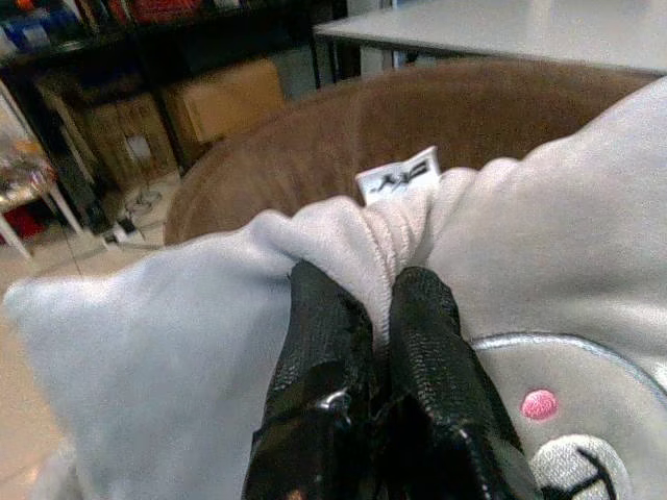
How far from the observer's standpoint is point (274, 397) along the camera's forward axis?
0.207 ft

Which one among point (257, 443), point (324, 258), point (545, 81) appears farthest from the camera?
point (545, 81)

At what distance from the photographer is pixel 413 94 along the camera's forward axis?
564 mm

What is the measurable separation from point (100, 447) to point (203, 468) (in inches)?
1.12

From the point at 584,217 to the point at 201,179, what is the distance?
0.608 metres

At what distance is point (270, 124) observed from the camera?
635mm

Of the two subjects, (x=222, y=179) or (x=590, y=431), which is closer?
(x=590, y=431)

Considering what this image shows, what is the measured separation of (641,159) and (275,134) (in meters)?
0.578

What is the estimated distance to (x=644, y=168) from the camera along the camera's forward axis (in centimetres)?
8.4

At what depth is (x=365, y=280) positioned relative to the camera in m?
0.081

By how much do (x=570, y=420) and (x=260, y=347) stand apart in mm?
71

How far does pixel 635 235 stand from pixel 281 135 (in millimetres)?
576

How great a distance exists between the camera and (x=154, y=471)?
0.104 metres

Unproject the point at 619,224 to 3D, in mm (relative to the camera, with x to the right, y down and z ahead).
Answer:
(59, -5, 87)

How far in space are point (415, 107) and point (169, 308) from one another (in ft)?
1.703

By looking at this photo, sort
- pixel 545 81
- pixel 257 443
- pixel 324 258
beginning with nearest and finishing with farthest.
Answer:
pixel 257 443
pixel 324 258
pixel 545 81

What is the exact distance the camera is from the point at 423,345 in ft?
0.214

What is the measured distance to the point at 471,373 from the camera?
62 millimetres

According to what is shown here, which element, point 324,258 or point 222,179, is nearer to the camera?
point 324,258

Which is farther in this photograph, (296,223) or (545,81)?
(545,81)

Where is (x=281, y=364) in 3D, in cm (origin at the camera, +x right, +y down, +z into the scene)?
(-0.8, 1.9, 6.9)

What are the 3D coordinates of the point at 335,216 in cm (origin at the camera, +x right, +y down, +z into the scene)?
(0.0, -0.7, 9.5)

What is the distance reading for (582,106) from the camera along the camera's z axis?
44.9 centimetres
